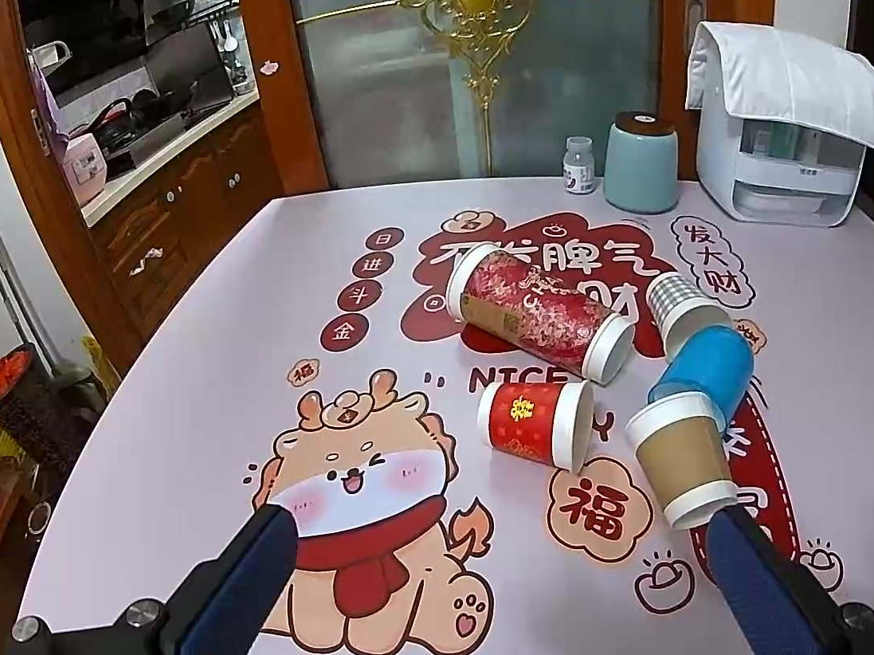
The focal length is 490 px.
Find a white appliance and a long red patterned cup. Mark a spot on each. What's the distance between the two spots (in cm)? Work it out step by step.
White appliance: at (789, 106), depth ~ 49.8 cm
Long red patterned cup: at (498, 293), depth ~ 44.9 cm
Offset across the image ~ 48.2 cm
Depth offset = 49.8 - 44.9 = 4.9 cm
Distance = sqrt(offset across the image**2 + depth offset**2) = sqrt(48.2**2 + 4.9**2) = 48.4 cm
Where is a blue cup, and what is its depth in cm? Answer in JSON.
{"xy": [715, 361], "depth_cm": 38.2}
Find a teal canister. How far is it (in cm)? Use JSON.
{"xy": [640, 174], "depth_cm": 64.3}
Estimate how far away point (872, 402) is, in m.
0.41
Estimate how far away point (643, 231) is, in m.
0.65
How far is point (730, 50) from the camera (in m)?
0.48
